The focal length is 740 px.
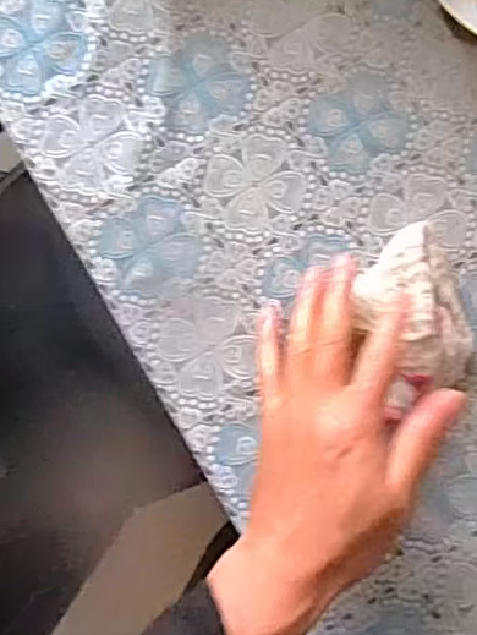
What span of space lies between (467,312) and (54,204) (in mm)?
275

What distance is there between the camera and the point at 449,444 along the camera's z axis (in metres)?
0.49

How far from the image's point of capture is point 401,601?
19.98 inches

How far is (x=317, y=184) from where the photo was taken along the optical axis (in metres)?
0.47

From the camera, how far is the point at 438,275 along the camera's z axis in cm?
46.1

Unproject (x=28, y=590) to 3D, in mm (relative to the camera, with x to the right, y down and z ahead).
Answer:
(-174, 224, 734)

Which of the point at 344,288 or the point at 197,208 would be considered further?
the point at 197,208

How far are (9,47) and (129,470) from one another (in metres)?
0.52

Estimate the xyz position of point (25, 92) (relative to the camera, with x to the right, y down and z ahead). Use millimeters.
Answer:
(-137, -148, 483)

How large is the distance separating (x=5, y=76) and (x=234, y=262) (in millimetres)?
191

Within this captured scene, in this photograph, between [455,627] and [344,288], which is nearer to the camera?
[344,288]

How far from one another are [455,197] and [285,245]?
0.12 m

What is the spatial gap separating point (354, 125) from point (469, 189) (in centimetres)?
8.7

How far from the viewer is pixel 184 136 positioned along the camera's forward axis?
477mm

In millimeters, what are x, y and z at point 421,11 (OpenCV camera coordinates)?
(120, -202, 453)

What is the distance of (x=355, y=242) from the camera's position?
479 mm

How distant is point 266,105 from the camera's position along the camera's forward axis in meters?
0.47

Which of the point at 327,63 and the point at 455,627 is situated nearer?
the point at 327,63

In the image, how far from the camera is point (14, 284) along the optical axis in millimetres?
877

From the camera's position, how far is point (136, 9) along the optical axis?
469 millimetres

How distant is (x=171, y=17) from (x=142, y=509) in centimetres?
54.5
